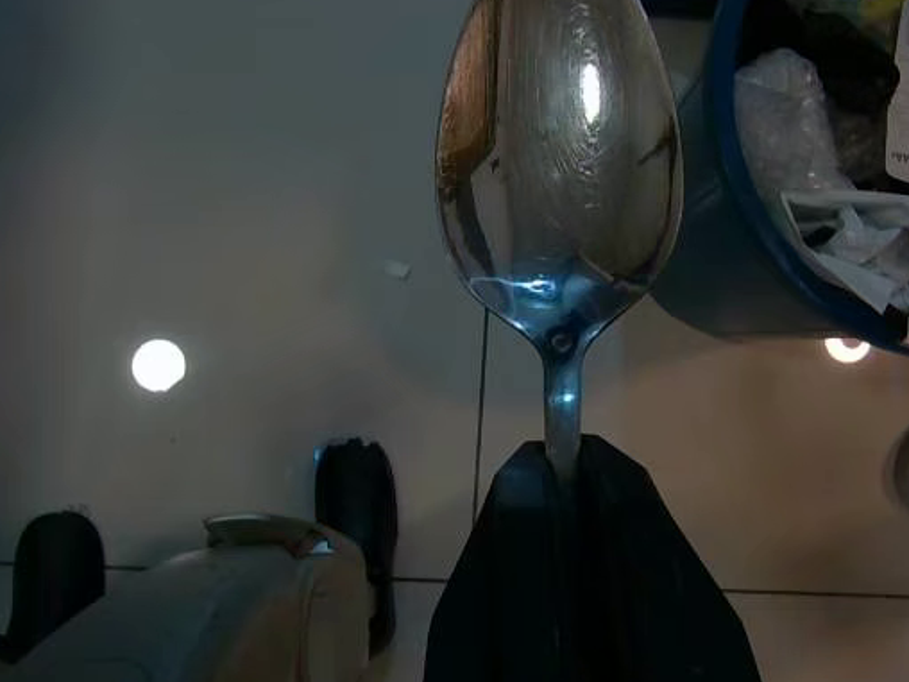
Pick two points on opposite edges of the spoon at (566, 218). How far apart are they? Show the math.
Actual size ≈ 4.1 cm
Edges: (439, 218), (680, 218)
Apparent size = 680 − 439 = 241 px
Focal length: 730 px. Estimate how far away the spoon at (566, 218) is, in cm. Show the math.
Distance = focal length × actual size / apparent size = 730 × 4.1 / 241 = 12.4 cm
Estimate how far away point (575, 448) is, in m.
0.104
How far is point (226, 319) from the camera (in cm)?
61.5
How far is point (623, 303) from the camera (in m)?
0.119
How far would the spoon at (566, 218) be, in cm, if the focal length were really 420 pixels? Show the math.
Distance = focal length × actual size / apparent size = 420 × 4.1 / 241 = 7.1 cm
